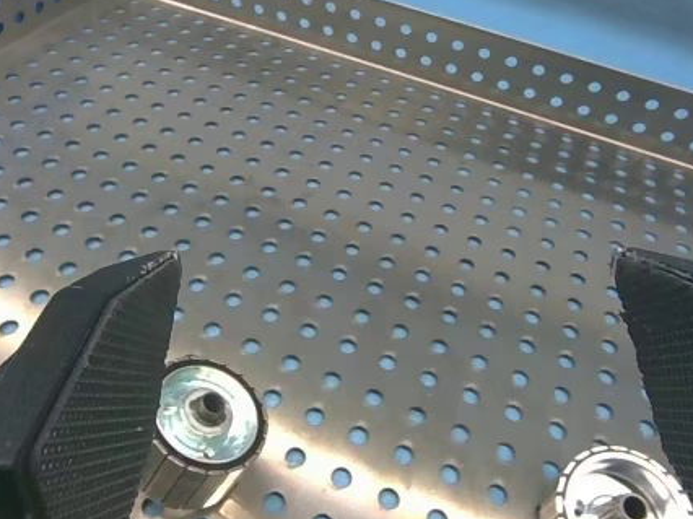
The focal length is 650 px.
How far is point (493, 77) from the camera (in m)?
0.378
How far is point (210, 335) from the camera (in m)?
0.236
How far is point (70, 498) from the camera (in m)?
0.064
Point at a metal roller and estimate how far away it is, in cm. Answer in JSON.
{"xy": [212, 425], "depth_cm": 17.7}
